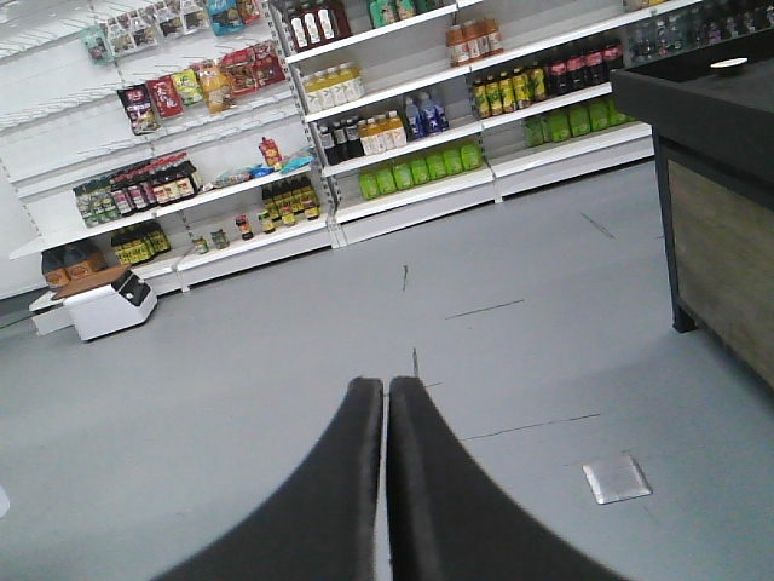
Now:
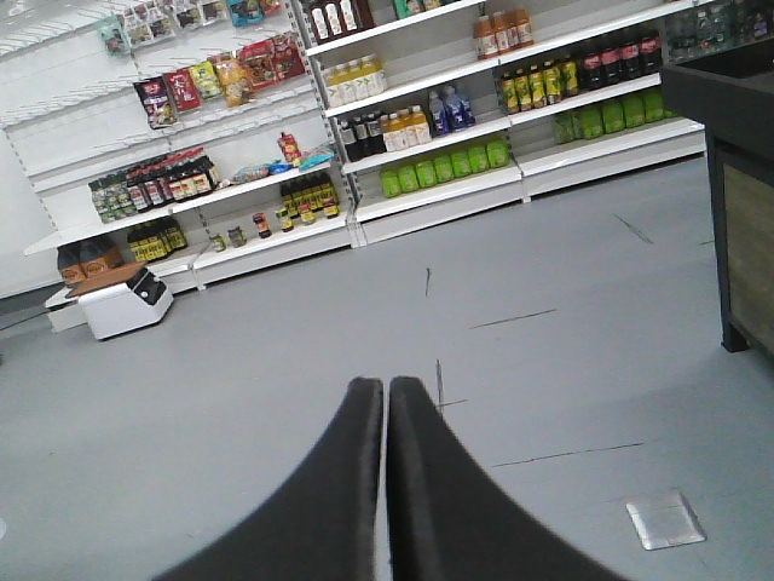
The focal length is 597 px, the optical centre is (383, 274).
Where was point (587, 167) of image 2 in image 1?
[555, 169]
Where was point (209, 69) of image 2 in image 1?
[191, 76]
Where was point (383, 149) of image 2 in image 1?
[362, 153]
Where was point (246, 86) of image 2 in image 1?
[227, 93]
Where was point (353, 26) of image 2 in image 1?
[331, 34]
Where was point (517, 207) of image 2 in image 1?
[489, 207]
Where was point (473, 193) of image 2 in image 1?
[448, 194]
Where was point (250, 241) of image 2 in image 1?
[233, 243]
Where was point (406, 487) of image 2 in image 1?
on the gripper
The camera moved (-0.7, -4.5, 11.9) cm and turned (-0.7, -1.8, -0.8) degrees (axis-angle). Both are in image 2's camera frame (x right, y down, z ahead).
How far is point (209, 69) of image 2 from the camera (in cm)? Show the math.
Same point in image 1: (191, 76)
Lens distortion: small
With the camera's turn undone = (191, 76) rotated by (0.7, 1.8, 0.8) degrees = (214, 67)
Shift in x = 214 - 209 = 5 px, too small to triangulate
Depth by eye ~ 323.2 cm
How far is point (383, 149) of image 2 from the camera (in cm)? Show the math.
Same point in image 1: (362, 153)
Lens distortion: small
With the camera's turn undone = (362, 153) rotated by (0.7, 1.8, 0.8) degrees = (382, 145)
Shift in y = 145 - 149 = -4 px, too small to triangulate
Depth by eye ~ 318.0 cm
